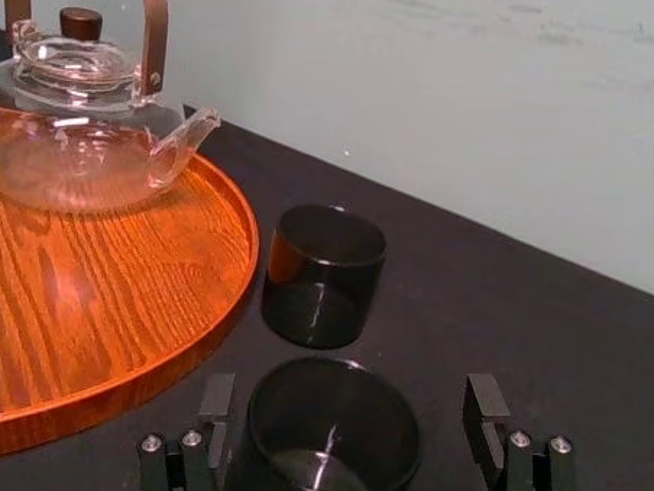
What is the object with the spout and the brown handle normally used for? Brewing and pouring tea
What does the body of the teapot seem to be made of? Clear glass
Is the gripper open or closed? Open
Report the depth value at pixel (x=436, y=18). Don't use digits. Four hundred seventy-one millimetres
